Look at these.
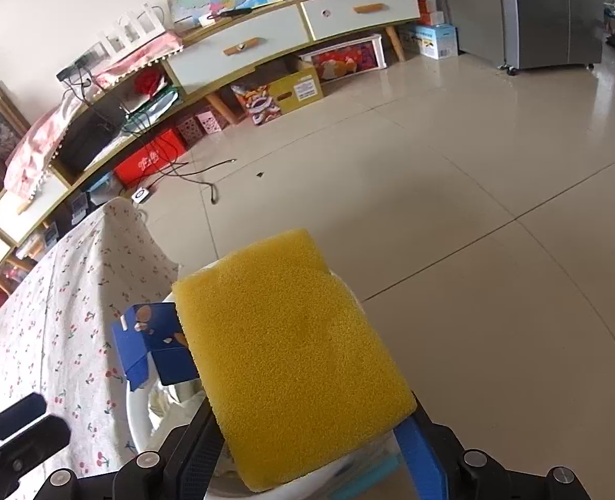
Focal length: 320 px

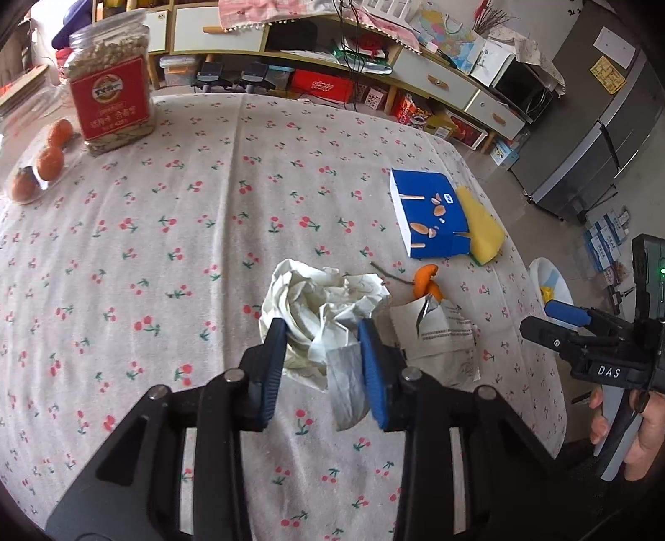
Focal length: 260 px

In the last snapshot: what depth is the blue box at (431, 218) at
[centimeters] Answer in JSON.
{"value_cm": 23.4}
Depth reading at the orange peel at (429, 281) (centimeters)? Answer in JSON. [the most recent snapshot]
{"value_cm": 19.8}
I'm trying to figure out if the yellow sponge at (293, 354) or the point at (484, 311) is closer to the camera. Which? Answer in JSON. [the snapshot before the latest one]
{"value": "yellow sponge at (293, 354)"}
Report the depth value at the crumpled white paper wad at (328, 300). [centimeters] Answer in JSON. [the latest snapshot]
{"value_cm": 12.5}
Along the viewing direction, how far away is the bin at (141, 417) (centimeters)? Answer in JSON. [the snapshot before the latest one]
{"value_cm": 19.1}
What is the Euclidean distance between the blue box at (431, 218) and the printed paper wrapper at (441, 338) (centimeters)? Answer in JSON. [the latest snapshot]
{"value_cm": 12.0}
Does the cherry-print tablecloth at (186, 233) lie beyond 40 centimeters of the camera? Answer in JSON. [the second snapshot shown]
{"value": false}
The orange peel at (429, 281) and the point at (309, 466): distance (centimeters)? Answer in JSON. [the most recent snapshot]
{"value_cm": 16.3}
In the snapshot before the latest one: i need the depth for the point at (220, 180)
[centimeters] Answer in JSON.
{"value_cm": 92.8}
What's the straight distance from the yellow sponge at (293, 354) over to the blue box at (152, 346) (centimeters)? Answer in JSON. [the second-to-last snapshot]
{"value_cm": 11.8}
